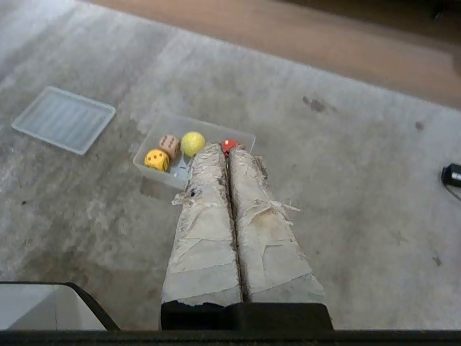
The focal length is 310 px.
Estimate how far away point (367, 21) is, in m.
1.098
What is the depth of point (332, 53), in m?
1.025
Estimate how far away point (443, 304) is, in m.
0.636
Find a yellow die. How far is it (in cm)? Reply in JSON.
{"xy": [156, 159], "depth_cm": 77.8}
